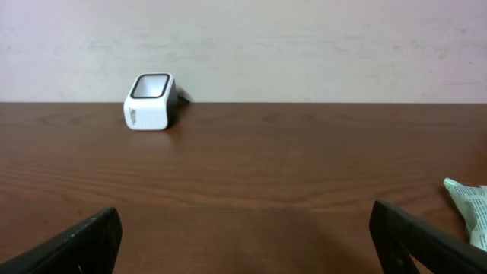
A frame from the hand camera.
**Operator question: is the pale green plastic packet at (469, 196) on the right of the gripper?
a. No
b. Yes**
b. Yes

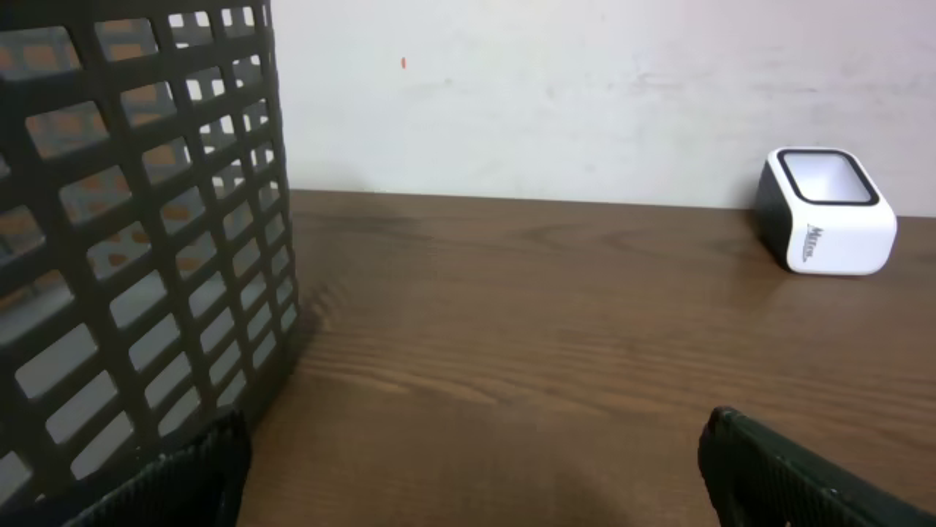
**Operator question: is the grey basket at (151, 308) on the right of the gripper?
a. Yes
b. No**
b. No

